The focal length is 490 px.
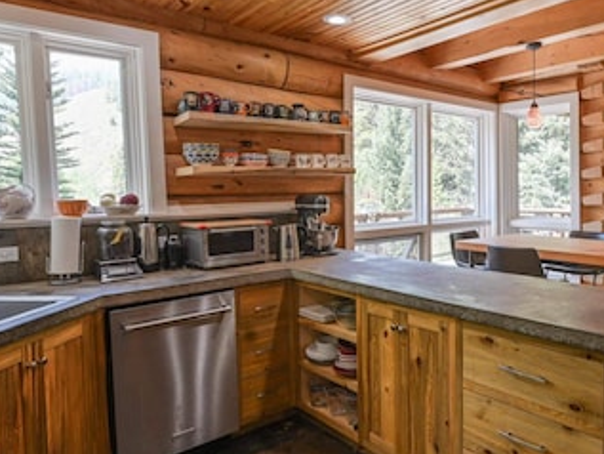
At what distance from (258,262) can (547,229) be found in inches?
134

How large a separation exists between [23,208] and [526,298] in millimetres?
2410

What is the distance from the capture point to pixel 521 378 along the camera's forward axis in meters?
1.56

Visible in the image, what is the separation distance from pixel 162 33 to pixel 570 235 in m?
3.53

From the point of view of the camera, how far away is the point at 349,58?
12.3 feet

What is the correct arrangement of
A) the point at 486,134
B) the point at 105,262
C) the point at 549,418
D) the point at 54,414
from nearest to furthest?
the point at 549,418, the point at 54,414, the point at 105,262, the point at 486,134

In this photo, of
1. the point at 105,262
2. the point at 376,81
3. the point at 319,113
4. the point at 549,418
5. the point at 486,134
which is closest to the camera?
the point at 549,418

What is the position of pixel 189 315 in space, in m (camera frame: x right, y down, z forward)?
(-0.49, 0.41, 2.43)

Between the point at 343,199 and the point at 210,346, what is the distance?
1679mm

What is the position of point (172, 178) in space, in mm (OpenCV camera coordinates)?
(-743, -301, 3156)

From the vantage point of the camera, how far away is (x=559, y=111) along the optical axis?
453 centimetres

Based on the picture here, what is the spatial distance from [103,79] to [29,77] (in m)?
0.36

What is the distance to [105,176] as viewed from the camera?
3028 millimetres

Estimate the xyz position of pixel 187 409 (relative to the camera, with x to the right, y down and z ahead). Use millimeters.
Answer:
(-502, 853, 2476)

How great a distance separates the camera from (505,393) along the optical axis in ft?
5.32

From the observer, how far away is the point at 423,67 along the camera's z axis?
13.6 ft

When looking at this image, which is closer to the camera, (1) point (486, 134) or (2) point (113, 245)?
(2) point (113, 245)

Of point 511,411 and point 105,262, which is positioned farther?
point 105,262

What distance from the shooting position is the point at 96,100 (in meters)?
2.99

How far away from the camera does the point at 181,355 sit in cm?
244

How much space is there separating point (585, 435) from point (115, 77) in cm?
293

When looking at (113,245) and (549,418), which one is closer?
(549,418)

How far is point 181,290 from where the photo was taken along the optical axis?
242 cm
